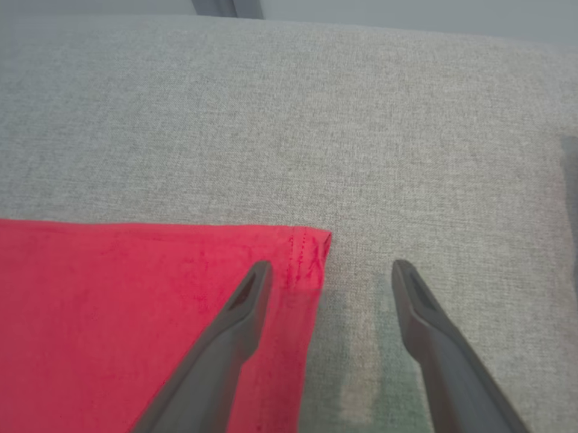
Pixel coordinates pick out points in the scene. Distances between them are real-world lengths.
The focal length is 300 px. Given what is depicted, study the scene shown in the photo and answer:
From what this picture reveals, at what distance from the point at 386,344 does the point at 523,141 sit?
0.421 ft

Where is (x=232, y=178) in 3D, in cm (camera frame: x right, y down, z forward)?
(-2.7, -1.8, 15.1)

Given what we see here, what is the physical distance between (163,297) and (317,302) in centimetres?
6.3

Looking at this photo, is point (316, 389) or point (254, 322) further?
point (316, 389)

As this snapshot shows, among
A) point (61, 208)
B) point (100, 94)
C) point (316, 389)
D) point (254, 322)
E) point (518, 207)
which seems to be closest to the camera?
point (254, 322)

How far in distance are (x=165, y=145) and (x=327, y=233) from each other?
0.096m

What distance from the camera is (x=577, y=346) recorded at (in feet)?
0.341

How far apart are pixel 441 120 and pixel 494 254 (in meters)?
0.076

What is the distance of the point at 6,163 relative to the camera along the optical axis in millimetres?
170

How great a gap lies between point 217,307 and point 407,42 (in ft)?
0.624

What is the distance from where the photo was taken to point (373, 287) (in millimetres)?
122

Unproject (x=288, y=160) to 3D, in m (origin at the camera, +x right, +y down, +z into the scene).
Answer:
(-0.001, -0.028, 0.153)

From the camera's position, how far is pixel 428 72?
0.567ft

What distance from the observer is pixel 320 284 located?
126 millimetres

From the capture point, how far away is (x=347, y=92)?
17.0 cm

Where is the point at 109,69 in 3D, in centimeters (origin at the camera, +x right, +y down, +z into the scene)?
(-10.7, -8.7, 19.6)

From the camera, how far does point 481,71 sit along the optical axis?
0.557 ft

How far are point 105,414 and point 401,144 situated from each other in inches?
6.79

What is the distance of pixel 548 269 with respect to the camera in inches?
4.62

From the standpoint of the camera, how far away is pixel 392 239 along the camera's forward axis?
0.130m

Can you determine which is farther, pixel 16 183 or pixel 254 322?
pixel 16 183

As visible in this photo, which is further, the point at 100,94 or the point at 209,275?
the point at 100,94

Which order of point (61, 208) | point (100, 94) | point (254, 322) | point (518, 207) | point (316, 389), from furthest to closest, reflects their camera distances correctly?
point (100, 94), point (61, 208), point (518, 207), point (316, 389), point (254, 322)
